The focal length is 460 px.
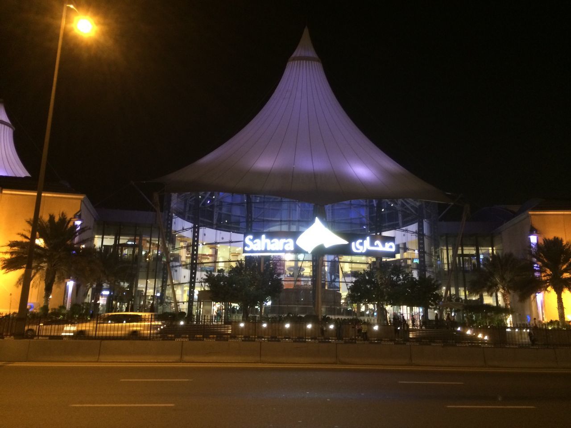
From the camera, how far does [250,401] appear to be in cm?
816

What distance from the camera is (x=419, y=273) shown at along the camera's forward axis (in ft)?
141

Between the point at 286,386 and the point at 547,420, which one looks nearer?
the point at 547,420

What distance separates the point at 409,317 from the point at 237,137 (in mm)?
23524

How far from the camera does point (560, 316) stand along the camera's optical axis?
1204 inches

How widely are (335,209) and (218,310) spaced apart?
54.4ft

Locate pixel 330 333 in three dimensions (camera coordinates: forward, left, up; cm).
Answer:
(2548, -250, -667)

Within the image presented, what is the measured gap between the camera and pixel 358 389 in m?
9.60

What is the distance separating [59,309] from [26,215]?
36.0 ft

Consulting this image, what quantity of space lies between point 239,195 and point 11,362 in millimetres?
35226

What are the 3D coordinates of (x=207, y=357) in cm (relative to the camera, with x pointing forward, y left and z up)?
(1379, 236, -433)

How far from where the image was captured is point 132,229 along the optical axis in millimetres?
56438

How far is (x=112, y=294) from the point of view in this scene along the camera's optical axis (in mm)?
52188

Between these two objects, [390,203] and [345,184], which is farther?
[390,203]

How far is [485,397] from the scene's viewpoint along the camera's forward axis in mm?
9258

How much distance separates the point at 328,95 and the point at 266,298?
16070 millimetres

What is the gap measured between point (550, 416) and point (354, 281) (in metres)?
30.5

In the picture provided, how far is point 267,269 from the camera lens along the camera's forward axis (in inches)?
1422

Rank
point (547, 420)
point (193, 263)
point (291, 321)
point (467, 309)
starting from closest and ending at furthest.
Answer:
1. point (547, 420)
2. point (291, 321)
3. point (467, 309)
4. point (193, 263)

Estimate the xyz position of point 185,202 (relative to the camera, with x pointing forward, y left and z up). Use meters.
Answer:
(46.12, 10.09, 1.19)

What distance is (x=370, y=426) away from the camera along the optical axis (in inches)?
261

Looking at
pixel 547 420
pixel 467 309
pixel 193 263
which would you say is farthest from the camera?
pixel 193 263

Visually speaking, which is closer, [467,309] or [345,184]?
[345,184]
